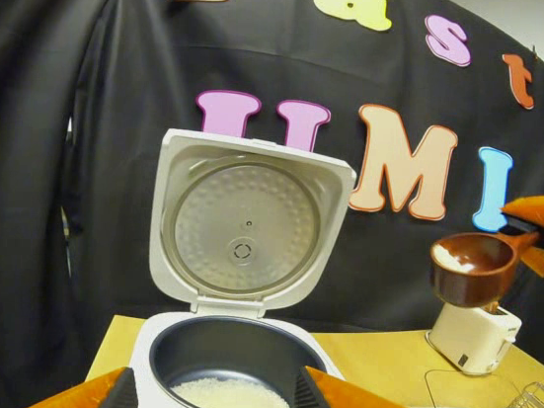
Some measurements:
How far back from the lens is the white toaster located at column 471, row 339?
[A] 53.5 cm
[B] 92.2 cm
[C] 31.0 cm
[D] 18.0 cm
A
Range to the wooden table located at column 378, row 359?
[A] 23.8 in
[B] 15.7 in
A
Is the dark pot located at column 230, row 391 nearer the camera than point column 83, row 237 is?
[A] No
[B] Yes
B
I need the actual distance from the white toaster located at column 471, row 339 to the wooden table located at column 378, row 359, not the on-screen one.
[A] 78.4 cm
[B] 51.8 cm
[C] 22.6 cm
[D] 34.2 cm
C
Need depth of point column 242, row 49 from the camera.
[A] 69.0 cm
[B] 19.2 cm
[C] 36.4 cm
A
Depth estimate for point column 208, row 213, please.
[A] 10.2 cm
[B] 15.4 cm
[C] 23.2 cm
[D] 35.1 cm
D
